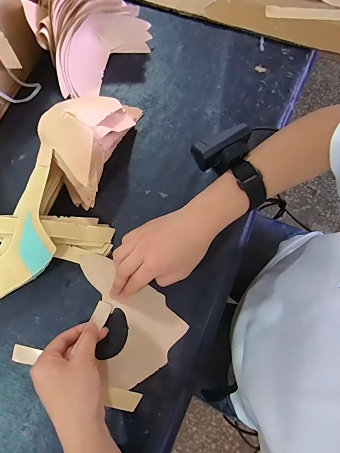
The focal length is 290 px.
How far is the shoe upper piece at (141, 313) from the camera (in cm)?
35.8
